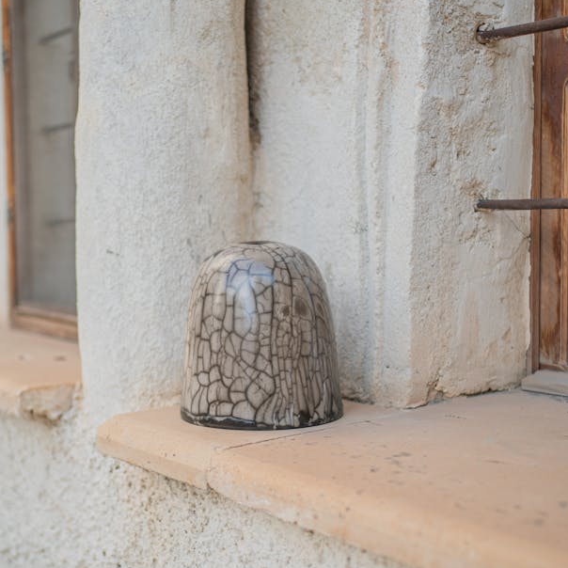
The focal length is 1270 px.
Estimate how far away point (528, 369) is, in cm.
125.1
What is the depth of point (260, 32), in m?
1.284
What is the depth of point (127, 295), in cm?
125.4
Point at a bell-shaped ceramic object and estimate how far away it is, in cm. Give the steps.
Location: (259, 343)
Edge pixels: (257, 244), (263, 427)
Apparent size = √((263 − 257)² + (427 − 244)²) = 183 px
True size ≈ 15.8 cm
Depth = focal length × true size / apparent size = 1270 × 15.8 / 183 = 109.7 cm
